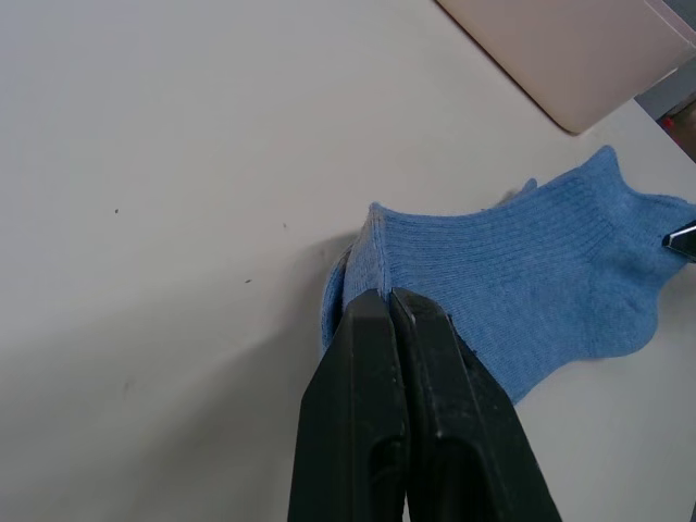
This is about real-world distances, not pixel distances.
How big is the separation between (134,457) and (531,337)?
0.142 metres

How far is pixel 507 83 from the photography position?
376 millimetres

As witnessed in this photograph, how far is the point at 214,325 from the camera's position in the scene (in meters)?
0.125

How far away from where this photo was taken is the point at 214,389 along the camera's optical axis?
0.115 metres

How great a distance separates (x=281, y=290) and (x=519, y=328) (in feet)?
0.307

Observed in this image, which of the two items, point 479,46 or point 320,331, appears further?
point 479,46

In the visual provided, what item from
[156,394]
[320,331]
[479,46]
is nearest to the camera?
[156,394]

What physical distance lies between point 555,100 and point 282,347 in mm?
351

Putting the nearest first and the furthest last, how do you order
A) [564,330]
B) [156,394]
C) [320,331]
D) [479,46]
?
[156,394] → [320,331] → [564,330] → [479,46]

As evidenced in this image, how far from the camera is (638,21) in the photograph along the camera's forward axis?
0.307 metres

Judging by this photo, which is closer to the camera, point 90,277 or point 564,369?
point 90,277

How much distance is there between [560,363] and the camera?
0.577ft

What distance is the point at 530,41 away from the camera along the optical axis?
0.354 meters

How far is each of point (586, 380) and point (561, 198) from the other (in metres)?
0.083

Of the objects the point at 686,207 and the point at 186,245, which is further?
the point at 686,207

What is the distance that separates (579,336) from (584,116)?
264 mm

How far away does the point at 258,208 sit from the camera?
0.156 metres

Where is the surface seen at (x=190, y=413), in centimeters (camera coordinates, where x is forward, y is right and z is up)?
(10.9, -3.9, -3.9)

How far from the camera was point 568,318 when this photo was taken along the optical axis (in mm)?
187

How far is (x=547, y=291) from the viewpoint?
183 mm

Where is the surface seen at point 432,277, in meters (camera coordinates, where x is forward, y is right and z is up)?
(0.149, 0.030, -0.006)

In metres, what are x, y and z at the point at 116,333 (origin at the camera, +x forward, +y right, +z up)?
(0.111, -0.060, -0.019)
